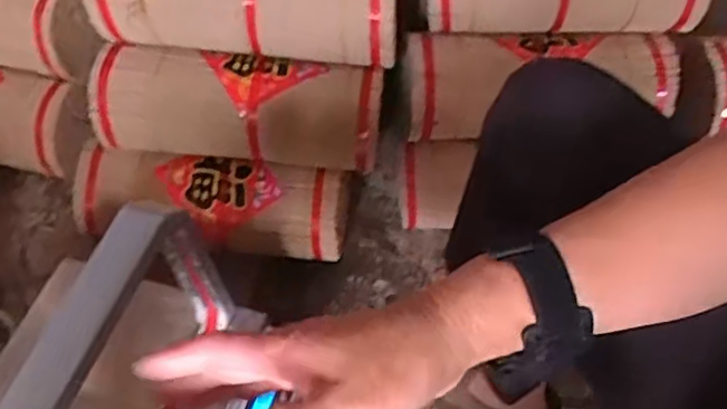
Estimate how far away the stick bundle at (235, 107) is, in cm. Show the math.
Opposite edges: (87, 92), (378, 122)
Physical size ≈ 34.2 cm
Size in pixels = √((378 - 87)² + (122 - 92)²) = 293 px
Focal length ≈ 690 px
Distance = focal length · physical size / size in pixels = 690 · 34.2 / 293 = 80.5 cm
